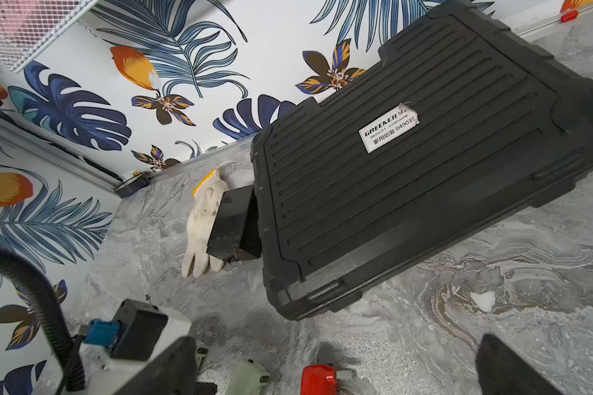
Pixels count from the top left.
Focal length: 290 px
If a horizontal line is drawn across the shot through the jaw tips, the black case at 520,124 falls above it.
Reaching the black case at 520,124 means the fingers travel 163 mm right, 21 mm up and 195 mm forward.
